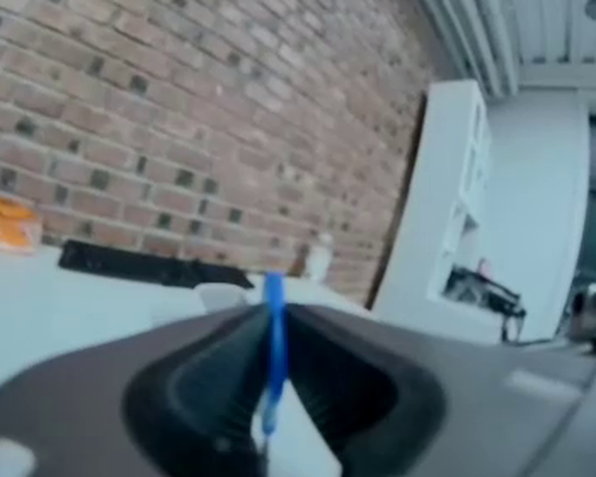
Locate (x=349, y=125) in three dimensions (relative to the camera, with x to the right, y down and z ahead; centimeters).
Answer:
(21.2, -43.6, 93.4)

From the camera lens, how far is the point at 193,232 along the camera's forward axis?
644mm

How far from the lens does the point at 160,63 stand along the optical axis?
442 millimetres

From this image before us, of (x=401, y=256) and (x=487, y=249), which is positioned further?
(x=487, y=249)

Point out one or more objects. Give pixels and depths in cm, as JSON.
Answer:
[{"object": "scissors", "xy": [276, 346], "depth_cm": 11.5}]

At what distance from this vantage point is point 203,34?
475 mm

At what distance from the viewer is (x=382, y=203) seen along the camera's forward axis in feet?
4.13

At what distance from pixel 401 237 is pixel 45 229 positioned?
139.4cm

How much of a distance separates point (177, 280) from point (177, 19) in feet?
1.99

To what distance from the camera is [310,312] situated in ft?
0.35

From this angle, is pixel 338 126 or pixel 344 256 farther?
pixel 344 256

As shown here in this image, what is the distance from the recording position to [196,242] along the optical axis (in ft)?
2.17

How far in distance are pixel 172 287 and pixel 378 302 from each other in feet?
3.64

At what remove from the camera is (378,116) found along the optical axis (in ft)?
3.45

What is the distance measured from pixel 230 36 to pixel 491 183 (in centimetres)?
225.4

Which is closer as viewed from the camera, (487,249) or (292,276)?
(292,276)

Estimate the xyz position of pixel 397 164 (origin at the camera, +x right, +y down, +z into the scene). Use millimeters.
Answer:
(529, -371, 1272)

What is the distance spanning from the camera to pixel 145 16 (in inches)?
14.68
